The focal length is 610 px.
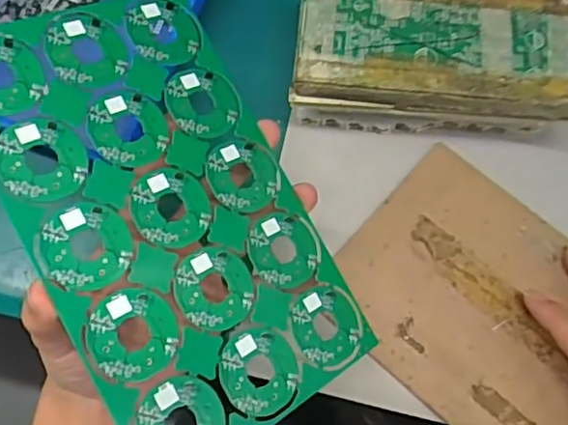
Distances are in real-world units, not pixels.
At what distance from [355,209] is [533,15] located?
0.506ft

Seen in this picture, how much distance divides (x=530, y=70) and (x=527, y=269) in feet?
0.382

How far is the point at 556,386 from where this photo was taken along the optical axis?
1.178ft

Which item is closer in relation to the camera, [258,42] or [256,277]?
[256,277]

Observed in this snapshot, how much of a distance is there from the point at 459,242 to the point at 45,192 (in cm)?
24.3

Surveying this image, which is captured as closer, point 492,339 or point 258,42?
point 492,339

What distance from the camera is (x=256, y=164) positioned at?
12.49 inches

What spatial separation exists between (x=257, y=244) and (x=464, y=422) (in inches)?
6.47

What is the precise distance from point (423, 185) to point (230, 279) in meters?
0.157

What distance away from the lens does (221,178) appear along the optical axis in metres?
0.306

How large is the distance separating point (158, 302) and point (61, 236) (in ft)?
0.167

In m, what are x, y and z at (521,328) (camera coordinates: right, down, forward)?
(0.139, 0.068, 0.367)

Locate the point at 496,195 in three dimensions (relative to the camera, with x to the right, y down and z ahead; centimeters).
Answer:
(13.2, -1.1, 38.6)

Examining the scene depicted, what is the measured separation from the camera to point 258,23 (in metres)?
0.441

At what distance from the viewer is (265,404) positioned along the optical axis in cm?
28.1

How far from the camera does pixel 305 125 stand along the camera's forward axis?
405 mm

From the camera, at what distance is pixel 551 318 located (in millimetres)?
354

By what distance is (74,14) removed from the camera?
11.49 inches

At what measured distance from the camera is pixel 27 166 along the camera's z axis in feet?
0.863

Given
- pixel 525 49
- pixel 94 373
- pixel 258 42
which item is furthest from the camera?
pixel 258 42

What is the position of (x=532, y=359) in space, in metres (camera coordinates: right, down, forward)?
(0.145, 0.086, 0.364)

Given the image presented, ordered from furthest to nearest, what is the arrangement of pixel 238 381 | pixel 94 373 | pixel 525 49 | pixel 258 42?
pixel 258 42, pixel 525 49, pixel 238 381, pixel 94 373

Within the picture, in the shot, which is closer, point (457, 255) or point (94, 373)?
point (94, 373)
